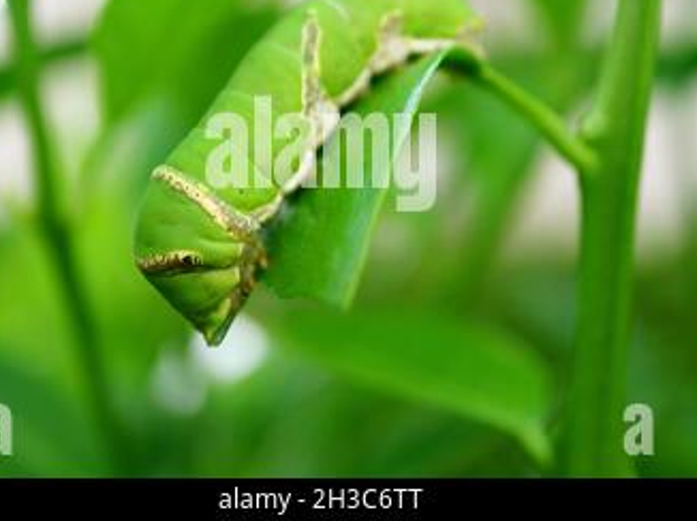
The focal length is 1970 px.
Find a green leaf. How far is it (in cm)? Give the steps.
Location: (430, 364)
Edge pixels: (279, 319), (548, 402)
Size in pixels = √((548 − 279)² + (402 − 319)²) = 282 px
True size ≈ 3.0 cm
Depth = focal length × true size ÷ size in pixels = 1970 × 3.0 ÷ 282 = 21.0 cm
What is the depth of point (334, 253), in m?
0.156
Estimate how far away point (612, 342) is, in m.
0.171
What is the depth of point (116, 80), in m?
0.202
